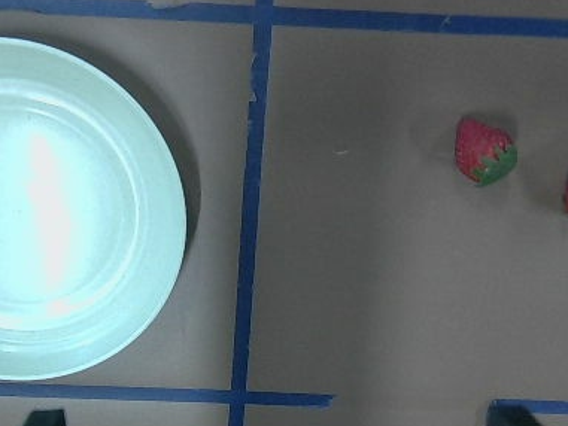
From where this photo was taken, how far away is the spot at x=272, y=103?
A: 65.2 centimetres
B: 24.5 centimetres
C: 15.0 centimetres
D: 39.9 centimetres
D
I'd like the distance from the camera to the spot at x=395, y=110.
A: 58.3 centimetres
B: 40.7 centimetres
B
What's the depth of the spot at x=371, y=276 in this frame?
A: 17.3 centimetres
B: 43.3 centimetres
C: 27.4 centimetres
B
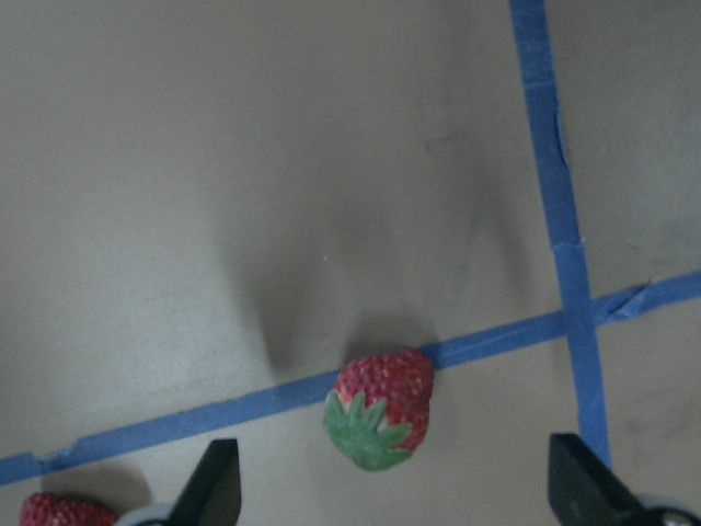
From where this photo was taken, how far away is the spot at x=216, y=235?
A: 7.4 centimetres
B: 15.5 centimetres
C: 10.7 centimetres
B
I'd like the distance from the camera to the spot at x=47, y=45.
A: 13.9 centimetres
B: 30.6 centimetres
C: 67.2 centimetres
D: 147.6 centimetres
A
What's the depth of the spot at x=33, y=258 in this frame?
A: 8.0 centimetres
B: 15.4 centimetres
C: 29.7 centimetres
B
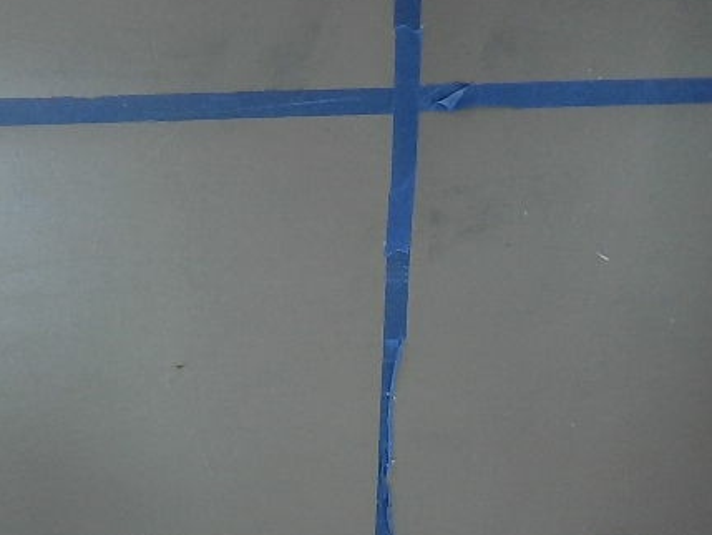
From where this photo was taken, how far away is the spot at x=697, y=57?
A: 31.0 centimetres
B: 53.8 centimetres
A
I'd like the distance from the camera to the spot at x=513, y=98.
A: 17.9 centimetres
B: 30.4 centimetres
B
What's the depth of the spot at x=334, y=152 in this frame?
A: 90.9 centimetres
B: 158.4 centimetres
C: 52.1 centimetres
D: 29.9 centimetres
D
